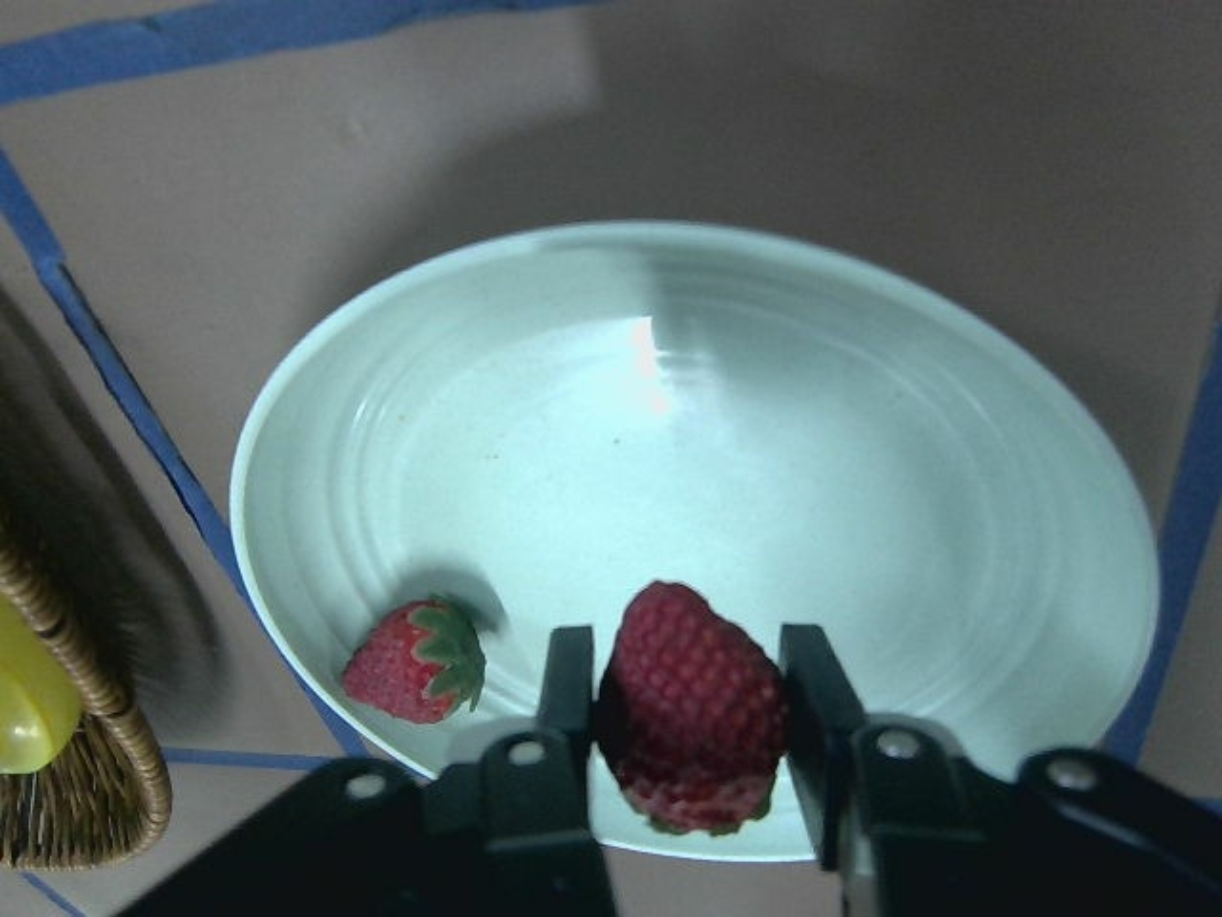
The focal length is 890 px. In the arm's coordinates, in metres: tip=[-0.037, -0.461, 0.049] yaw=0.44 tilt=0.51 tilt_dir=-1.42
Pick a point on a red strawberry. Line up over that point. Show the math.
Red strawberry: at (694, 711)
Spot straight below the gripper: (689, 672)
Gap right in the image ≈ 0.003 m
Gap up in the image ≈ 0.024 m (measured parallel to the ground, though from here the point appears below the landing spot)
Image right, in the arm's axes = (cos(yaw), sin(yaw)) = (cos(0.44), sin(0.44)) = (0.905, 0.426)
Image up, in the arm's axes = (-sin(yaw), cos(yaw)) = (-0.426, 0.905)
Move = gap right * image right + gap up * image up = 0.003 * (0.905, 0.426) + 0.024 * (-0.426, 0.905) = (-0.008, 0.023) m
Target = tip + move = (-0.037, -0.461) + (-0.008, 0.023) = (-0.045, -0.438) m
Length of the move = sqrt((-0.008)^2 + 0.023^2) = 0.024 m
Lined up before moving (within 0.02 m)? 0.024 >= 0.02, so no
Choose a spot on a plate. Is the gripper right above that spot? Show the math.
Plate: at (558, 419)
Spot straight below the gripper: (689, 672)
Gap right in the image ≈ -0.033 m
Gap up in the image ≈ 0.020 m
Image right, in the arm's axes = (cos(yaw), sin(yaw)) = (cos(0.44), sin(0.44)) = (0.905, 0.426)
Image up, in the arm's axes = (-sin(yaw), cos(yaw)) = (-0.426, 0.905)
Move = gap right * image right + gap up * image up = -0.033 * (0.905, 0.426) + 0.020 * (-0.426, 0.905) = (-0.038, 0.004) m
Target = tip + move = (-0.037, -0.461) + (-0.038, 0.004) = (-0.075, -0.457) m
Length of the move = sqrt((-0.038)^2 + 0.004^2) = 0.038 m
Lined up (within 0.02 m)? 0.038 >= 0.02, so no
